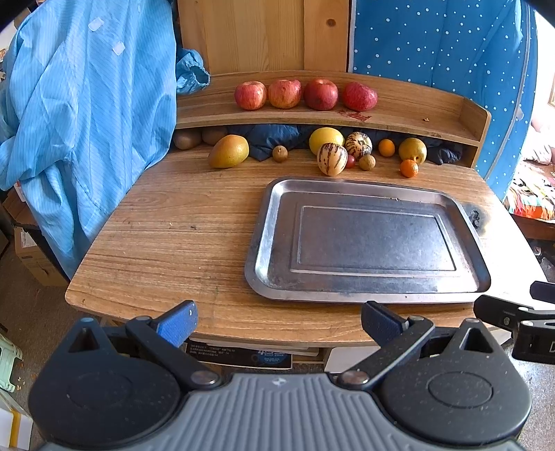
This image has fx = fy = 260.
- Could you tell me how far apart pixel (192, 145) and pixel (213, 320) really are?
- 386 millimetres.
- Would pixel (380, 199) be more than 700 millimetres from the camera in this shot? (Y/N)
- N.
- Between pixel (284, 127) and pixel (189, 309), how far is it?
- 404 millimetres.
- closer to camera: pixel (189, 309) or pixel (198, 109)?
- Pixel (189, 309).
- Kindly provide the distance between pixel (301, 161) and pixel (380, 199).
- 158 millimetres.
